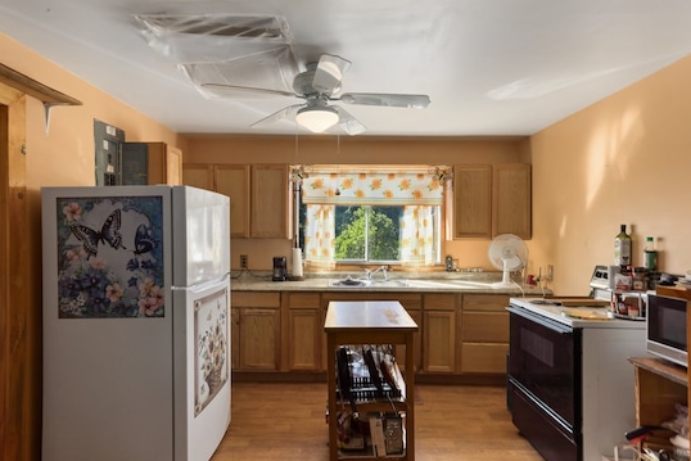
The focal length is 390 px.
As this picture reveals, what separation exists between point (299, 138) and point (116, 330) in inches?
102

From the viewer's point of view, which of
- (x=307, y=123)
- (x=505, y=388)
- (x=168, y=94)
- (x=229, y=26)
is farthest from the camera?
(x=505, y=388)

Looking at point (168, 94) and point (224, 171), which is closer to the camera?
point (168, 94)

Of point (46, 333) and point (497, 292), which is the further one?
point (497, 292)

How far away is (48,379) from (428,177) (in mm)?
3454

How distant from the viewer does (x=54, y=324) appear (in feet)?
6.45

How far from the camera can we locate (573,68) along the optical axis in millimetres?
2256

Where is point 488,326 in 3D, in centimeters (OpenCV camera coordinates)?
(126, 85, 345)

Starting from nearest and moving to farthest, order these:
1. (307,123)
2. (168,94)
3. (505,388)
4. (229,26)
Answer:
(229,26) → (307,123) → (168,94) → (505,388)

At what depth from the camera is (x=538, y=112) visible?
311 centimetres

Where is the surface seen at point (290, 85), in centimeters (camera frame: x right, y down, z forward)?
(-34, -89, 238)

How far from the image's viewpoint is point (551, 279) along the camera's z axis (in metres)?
3.53

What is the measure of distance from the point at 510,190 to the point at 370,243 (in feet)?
4.84

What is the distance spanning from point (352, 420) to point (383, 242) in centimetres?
224

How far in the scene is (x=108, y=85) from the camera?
245 cm

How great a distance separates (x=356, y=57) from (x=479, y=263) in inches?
106

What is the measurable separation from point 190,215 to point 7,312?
37.9 inches

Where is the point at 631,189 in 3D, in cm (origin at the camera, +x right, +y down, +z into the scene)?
(179, -26, 248)

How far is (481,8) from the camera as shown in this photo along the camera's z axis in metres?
1.62

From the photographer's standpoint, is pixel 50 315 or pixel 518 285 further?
pixel 518 285

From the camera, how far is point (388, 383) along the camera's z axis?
2.15 metres

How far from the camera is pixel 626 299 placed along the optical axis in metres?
2.08

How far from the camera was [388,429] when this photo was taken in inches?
81.5
